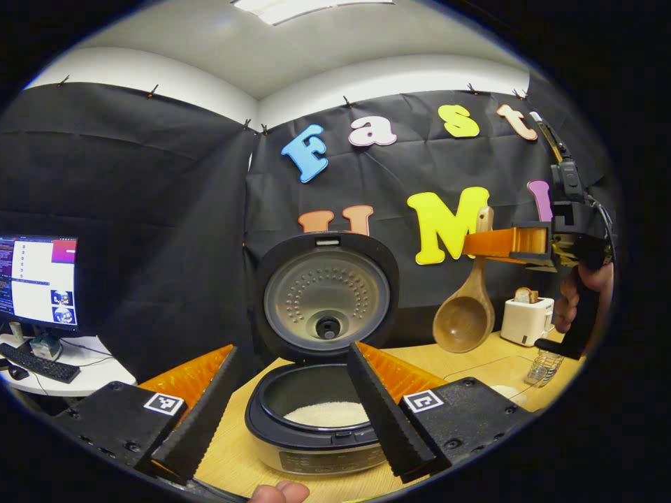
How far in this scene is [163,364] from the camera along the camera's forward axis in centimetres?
54.6

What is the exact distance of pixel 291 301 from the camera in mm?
314

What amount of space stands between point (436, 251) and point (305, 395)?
2.154ft

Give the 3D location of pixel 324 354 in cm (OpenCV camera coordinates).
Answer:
(-1.1, 18.6, 32.0)

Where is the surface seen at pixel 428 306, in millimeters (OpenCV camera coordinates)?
(335, 213, 715)

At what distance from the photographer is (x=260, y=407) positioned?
0.184 m

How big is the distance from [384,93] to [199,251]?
128.7 cm

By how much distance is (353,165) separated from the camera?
909mm

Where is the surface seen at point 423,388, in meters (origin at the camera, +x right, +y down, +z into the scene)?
(0.047, 0.073, 0.082)

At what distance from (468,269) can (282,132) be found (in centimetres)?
116.4

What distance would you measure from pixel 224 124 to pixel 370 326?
4.031 ft

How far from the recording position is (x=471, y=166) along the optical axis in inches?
27.05

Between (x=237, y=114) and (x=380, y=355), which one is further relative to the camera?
(x=237, y=114)

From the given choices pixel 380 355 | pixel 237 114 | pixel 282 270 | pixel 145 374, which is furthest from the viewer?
pixel 237 114

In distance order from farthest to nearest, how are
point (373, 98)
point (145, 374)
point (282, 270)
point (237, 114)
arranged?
point (237, 114) → point (373, 98) → point (145, 374) → point (282, 270)

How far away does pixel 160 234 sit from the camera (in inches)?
24.86

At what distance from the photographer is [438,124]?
2.433ft

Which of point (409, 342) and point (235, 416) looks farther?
point (409, 342)

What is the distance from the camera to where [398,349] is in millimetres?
703

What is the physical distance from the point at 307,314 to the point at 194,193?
80.2 centimetres

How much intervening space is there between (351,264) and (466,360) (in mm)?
541

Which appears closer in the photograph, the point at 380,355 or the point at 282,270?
the point at 380,355

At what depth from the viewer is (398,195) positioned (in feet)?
2.657
